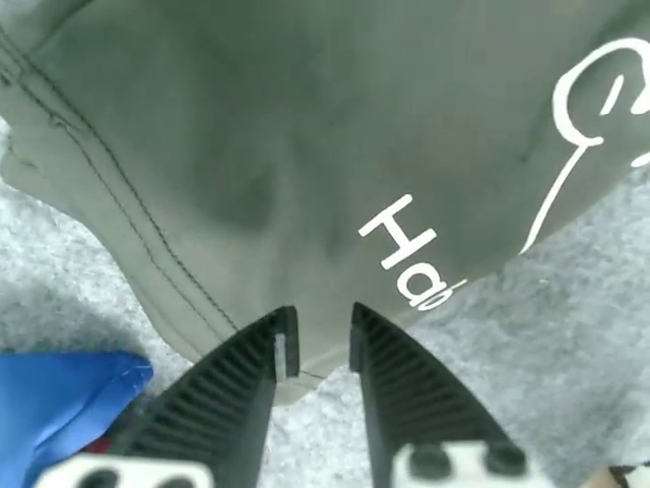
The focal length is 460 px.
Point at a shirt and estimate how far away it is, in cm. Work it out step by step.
Position in the image: (305, 154)
Endpoints: (44, 201), (594, 201)
Apparent size = 594 - 44 = 550 px
Physical size ≈ 19.1 cm
Depth = focal length × physical size / apparent size = 460 × 19.1 / 550 = 16.0 cm
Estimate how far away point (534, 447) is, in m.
0.22
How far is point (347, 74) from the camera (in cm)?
13.7
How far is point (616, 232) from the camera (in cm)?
17.2
